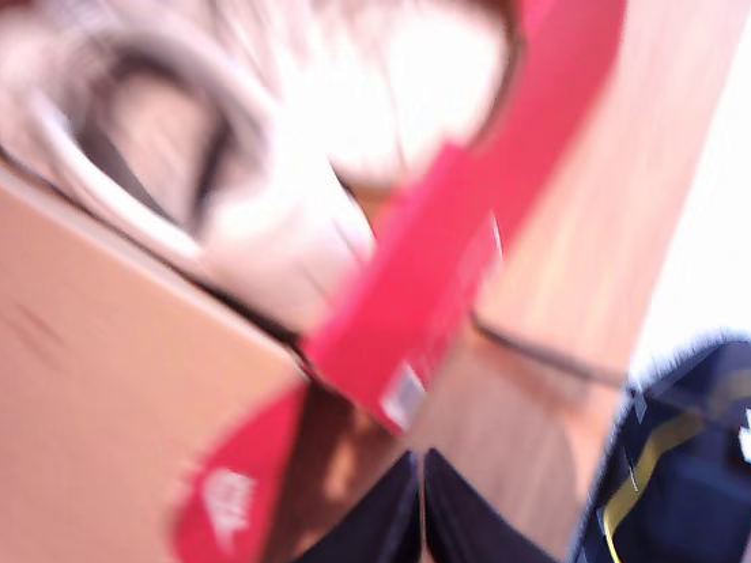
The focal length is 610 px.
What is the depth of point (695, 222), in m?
0.281
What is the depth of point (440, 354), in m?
0.271
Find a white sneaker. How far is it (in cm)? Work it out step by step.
Pixel: (279, 234)
Endpoints: (119, 228), (232, 62)
Size in pixels = √((232 − 119)² + (228 − 62)²) = 201 px
Physical size ≈ 7.4 cm
Distance from the camera = focal length × physical size / size in pixels = 610 × 7.4 / 201 = 22.5 cm
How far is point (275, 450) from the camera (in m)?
0.188
